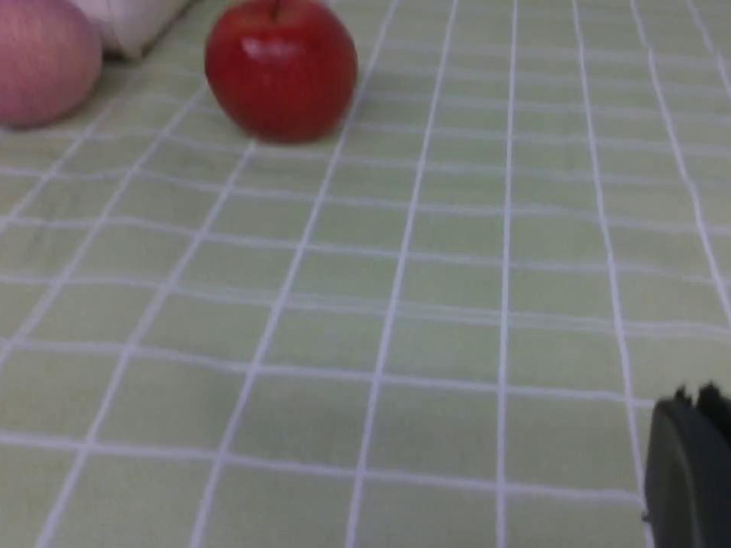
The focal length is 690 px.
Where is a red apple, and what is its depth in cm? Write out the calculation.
Position in the image: (280, 68)
Opposite edges: (205, 71), (357, 71)
Size in pixels = 357 − 205 = 152 px
Physical size ≈ 7.9 cm
Depth = focal length × physical size / size in pixels = 690 × 7.9 / 152 = 35.9 cm
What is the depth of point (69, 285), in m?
0.298
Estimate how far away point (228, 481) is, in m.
0.230
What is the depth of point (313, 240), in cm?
32.6
